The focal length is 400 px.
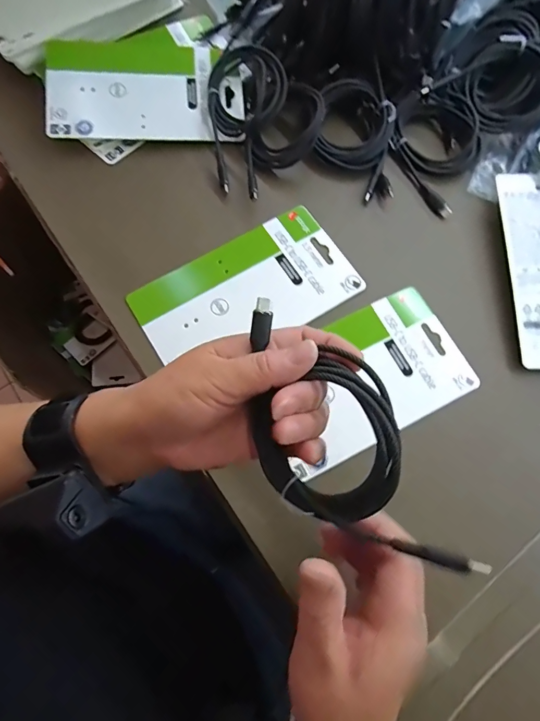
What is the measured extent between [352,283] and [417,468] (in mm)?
161

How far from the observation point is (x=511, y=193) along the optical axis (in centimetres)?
35.4

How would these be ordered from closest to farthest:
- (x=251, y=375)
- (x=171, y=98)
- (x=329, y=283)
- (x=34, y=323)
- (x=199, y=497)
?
(x=251, y=375), (x=329, y=283), (x=171, y=98), (x=199, y=497), (x=34, y=323)

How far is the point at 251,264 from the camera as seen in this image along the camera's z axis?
347 millimetres

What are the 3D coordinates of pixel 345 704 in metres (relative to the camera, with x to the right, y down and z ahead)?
(0.033, 0.152, 0.177)

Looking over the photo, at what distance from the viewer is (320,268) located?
1.140 feet

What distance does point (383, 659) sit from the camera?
0.595ft

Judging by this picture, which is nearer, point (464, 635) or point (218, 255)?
point (464, 635)

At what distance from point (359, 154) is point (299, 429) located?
0.295 metres

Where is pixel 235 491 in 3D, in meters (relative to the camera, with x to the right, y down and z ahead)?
(-0.024, 0.093, 0.282)

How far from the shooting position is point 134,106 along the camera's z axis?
14.76 inches

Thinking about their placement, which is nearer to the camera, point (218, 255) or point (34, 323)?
point (218, 255)

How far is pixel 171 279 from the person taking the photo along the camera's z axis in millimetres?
340

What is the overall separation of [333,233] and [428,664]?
1.123ft

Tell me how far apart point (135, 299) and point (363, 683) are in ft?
0.947

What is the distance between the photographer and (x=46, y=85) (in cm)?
36.7

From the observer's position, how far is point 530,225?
1.136ft

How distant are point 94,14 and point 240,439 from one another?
43.6cm

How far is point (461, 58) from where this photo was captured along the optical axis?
39.9 cm

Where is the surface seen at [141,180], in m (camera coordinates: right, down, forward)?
(-0.125, -0.175, 0.389)

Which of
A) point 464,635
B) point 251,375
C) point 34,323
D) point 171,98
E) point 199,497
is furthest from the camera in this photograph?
point 34,323

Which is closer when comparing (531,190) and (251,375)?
(251,375)

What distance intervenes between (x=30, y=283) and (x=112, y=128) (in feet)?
1.770
